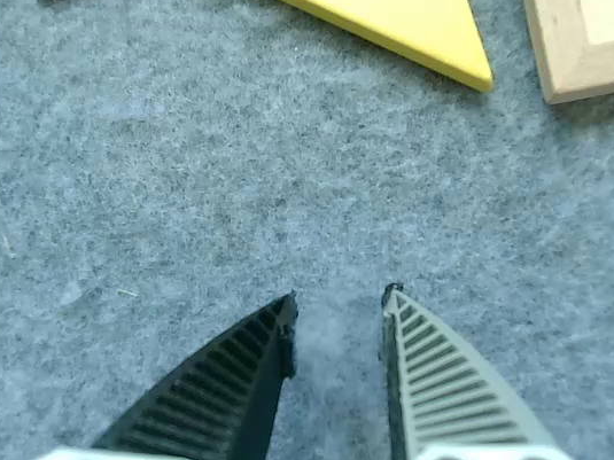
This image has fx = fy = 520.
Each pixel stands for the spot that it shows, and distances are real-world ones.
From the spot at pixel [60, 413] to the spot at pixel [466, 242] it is 0.120 m.
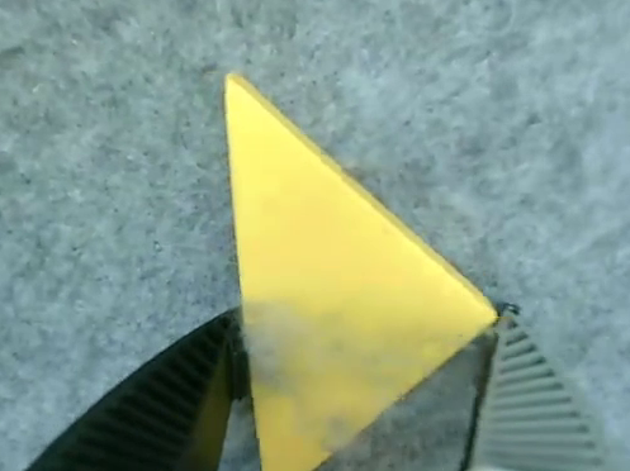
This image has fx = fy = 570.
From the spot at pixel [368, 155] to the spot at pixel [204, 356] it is 0.046 m.
